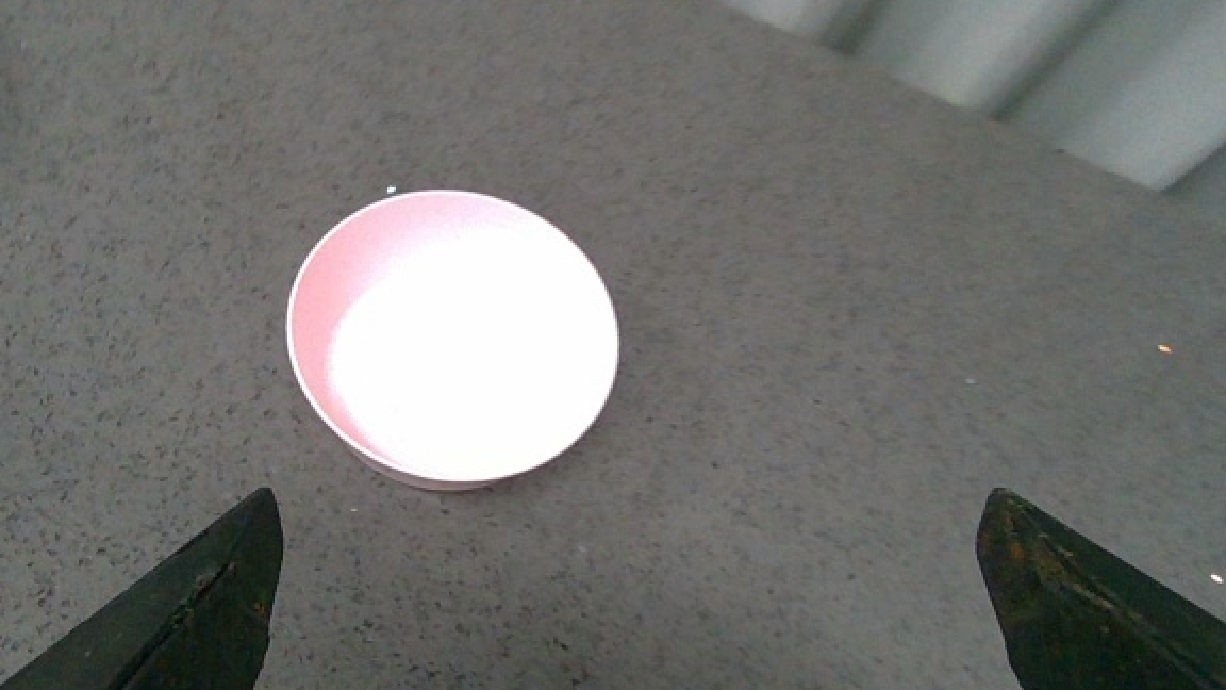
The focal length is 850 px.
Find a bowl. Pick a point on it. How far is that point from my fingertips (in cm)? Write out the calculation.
Where the fingertips would meet: pixel (613, 511), depth ≈ 10.0 cm
Bowl: pixel (452, 331), depth ≈ 36.4 cm
Ahead = object depth − fingertip depth = 36.4 − 10.0 = 26.4 cm
Right of the fingertips ≈ -4.8 cm
Down from the fingertips ≈ -1.8 cm
Straight-line distance = √(ahead² + right² + down²) = √(26.4² + (-4.8)² + (-1.8)²) = 26.9 cm
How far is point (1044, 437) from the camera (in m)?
0.408
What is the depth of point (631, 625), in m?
0.317
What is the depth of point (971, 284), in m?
0.451
